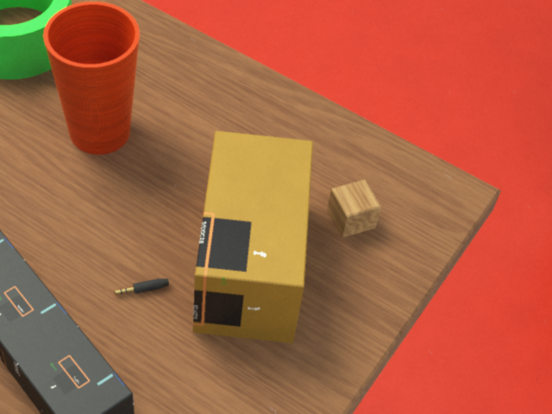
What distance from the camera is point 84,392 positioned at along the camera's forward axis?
624 millimetres

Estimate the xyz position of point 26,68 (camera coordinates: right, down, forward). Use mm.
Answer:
(-205, -113, 822)

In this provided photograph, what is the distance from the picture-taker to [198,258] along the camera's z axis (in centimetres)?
64.8

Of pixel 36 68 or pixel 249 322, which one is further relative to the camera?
pixel 36 68

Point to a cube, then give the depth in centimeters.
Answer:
[354, 208], 74.0 centimeters

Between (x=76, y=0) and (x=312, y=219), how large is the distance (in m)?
0.308

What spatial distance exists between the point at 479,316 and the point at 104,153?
3.122 ft

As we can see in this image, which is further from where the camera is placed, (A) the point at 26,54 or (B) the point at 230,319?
(A) the point at 26,54

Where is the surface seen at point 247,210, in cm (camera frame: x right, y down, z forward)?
(-1.9, 0.2, 67.5)

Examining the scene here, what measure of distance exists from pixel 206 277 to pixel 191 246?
10.4cm

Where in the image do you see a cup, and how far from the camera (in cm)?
(97, 85), 71.5 cm

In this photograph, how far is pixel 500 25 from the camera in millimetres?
2016

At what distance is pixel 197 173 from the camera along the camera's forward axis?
0.784m

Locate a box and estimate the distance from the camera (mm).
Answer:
(254,238), 661 mm

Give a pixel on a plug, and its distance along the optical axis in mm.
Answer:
[144, 286], 709 mm

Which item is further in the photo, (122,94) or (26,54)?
(26,54)

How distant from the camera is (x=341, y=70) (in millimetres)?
1904

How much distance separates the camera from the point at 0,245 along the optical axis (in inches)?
26.95

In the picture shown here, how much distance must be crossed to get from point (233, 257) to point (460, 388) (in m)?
0.947

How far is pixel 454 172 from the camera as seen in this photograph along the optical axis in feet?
2.646

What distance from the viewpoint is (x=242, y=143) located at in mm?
710
